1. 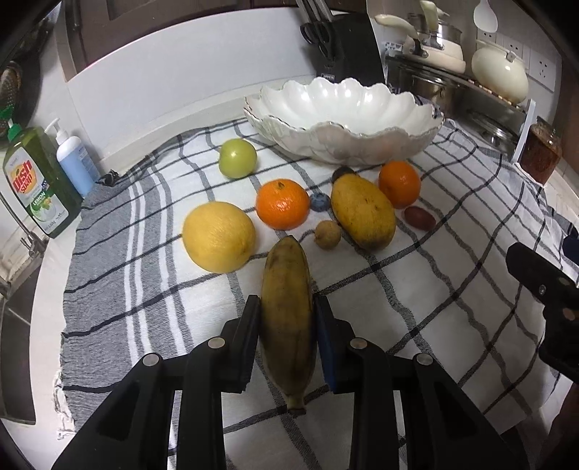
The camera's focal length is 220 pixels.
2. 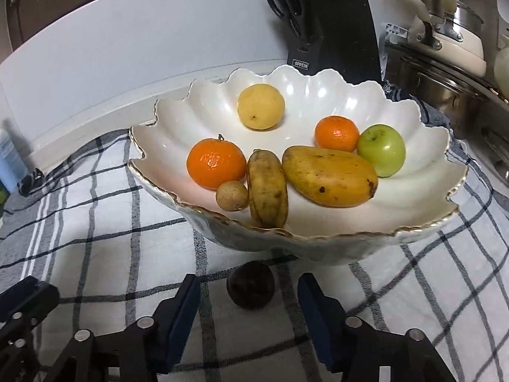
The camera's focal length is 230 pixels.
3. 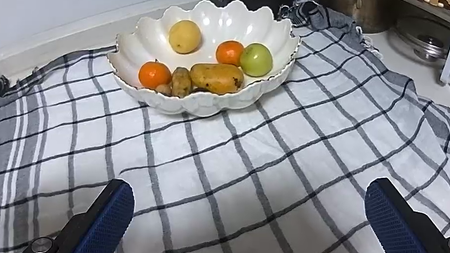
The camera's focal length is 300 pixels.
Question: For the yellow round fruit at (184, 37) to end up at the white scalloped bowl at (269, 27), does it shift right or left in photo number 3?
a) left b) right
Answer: b) right

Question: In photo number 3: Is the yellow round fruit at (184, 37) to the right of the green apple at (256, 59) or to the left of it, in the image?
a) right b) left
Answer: b) left

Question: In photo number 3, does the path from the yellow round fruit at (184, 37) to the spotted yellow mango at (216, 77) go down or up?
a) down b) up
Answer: a) down

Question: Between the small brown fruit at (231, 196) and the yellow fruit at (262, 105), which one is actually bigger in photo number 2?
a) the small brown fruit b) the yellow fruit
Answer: b) the yellow fruit

